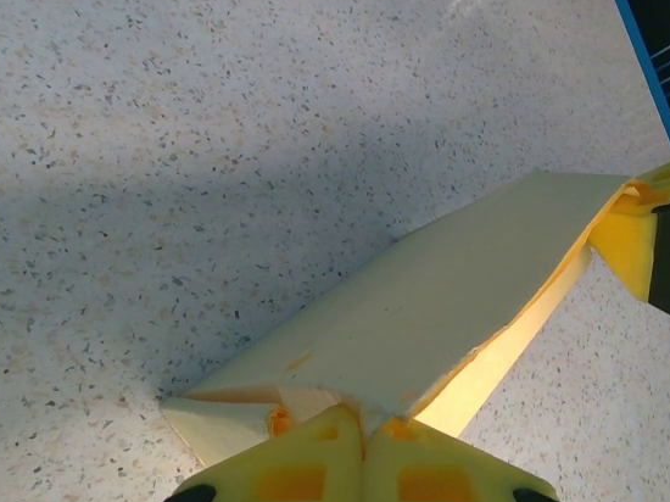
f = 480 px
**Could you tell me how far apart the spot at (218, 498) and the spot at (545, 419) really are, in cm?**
around 28.9 centimetres

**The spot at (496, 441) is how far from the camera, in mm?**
around 269 millimetres

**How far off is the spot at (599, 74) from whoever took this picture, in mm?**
around 486 millimetres

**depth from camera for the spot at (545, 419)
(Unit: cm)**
around 29.5 centimetres

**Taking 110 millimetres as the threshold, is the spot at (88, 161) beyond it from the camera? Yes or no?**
yes

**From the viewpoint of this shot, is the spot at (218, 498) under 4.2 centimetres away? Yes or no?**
no

